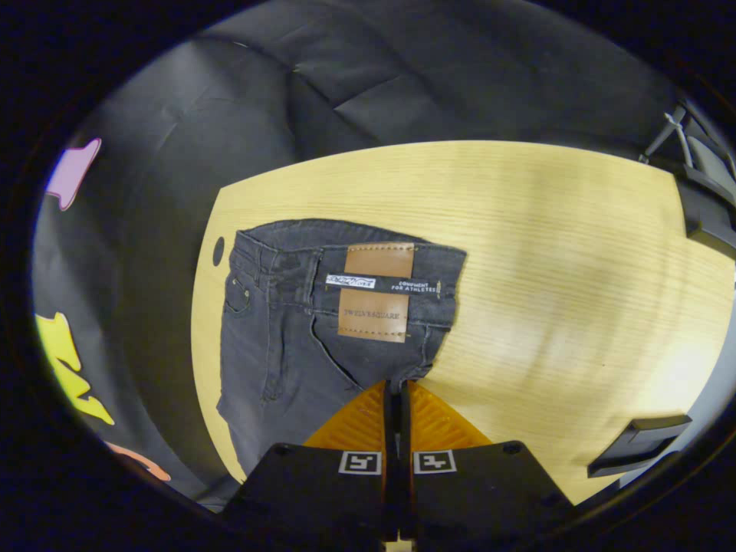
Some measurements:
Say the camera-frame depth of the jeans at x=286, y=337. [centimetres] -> 22.2
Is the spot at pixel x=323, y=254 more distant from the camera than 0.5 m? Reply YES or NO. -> NO
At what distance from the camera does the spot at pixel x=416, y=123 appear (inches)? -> 23.0
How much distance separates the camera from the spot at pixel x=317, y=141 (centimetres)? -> 54.8
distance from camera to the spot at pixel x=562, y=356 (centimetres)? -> 10.4
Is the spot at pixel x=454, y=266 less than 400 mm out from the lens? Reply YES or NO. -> YES
